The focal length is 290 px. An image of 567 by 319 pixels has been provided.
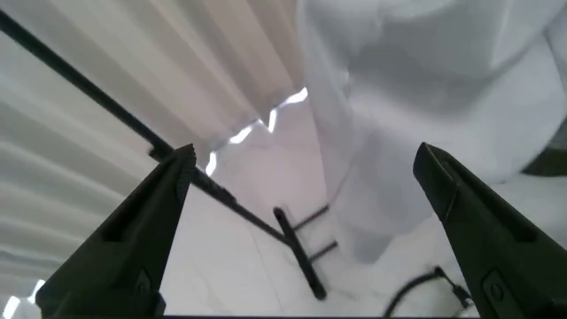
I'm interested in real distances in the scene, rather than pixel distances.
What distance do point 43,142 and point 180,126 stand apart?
0.531 meters

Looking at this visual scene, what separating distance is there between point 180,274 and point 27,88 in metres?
0.934

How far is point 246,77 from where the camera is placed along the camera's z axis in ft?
4.436

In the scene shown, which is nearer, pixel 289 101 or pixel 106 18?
pixel 106 18

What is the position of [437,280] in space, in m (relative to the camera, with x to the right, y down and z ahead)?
(0.489, 0.375, 0.893)

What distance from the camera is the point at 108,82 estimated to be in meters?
1.101

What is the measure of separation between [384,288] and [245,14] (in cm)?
114.0

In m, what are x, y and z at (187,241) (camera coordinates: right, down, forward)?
(-0.444, 0.387, 1.372)

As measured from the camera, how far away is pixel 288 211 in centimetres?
123.8

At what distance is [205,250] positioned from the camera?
130.7cm

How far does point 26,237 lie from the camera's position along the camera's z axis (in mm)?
1330

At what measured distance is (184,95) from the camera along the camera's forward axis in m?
1.286

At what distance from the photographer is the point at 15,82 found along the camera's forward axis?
0.990 metres

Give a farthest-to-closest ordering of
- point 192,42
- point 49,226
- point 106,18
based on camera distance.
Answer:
point 49,226, point 192,42, point 106,18

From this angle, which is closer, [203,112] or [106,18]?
[106,18]

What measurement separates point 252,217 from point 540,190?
0.918 meters

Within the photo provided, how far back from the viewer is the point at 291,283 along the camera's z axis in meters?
1.079

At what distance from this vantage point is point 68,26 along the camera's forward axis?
942 mm

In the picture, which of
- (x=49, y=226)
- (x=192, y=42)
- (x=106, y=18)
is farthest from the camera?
(x=49, y=226)

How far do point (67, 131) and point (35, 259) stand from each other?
2.358 ft

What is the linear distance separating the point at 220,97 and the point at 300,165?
49.9 centimetres

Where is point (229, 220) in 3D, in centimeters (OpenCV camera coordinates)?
(-23.9, 27.8, 134.2)

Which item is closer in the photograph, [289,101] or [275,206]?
[275,206]
